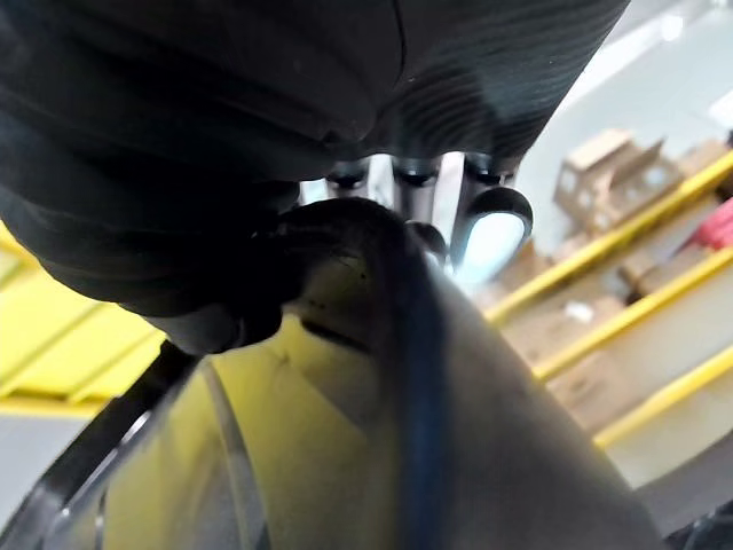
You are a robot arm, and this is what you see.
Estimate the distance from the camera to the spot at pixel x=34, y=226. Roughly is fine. 6 centimeters
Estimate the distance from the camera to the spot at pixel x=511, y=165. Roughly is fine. 11 centimeters
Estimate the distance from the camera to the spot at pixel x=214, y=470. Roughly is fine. 9 centimeters
